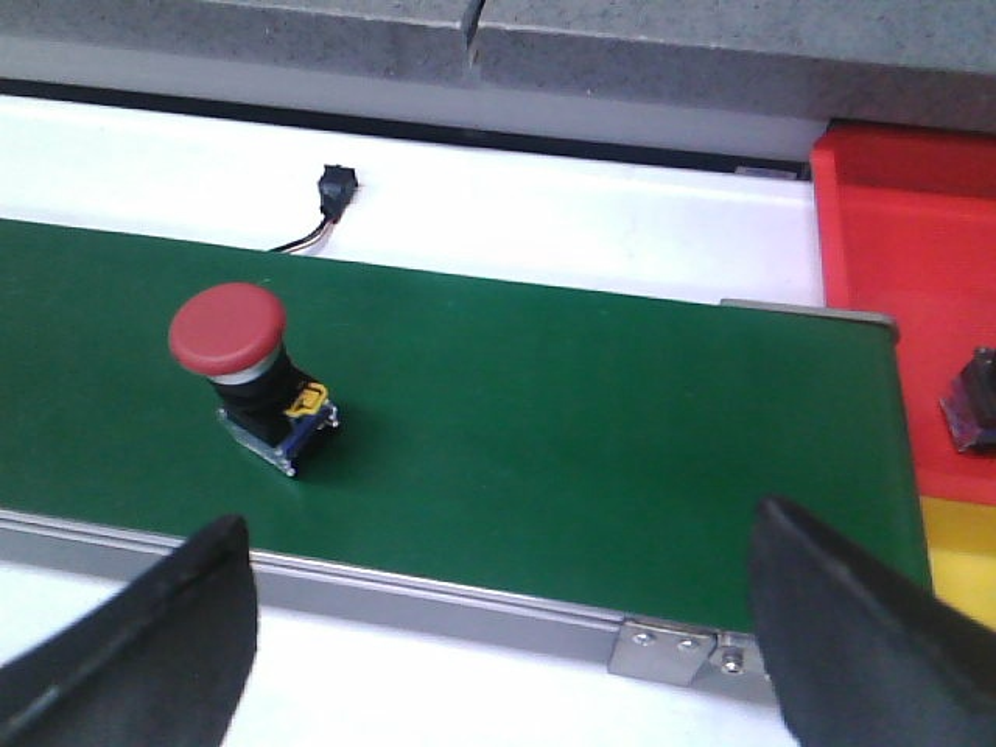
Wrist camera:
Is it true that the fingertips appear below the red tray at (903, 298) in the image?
yes
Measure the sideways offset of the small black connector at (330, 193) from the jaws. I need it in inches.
left 4.3
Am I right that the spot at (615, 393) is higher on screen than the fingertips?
yes
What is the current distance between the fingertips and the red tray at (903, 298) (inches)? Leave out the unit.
15.9
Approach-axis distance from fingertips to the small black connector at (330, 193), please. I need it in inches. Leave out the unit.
15.5
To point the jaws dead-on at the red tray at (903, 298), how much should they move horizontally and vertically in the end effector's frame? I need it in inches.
right 9.0, down 2.1
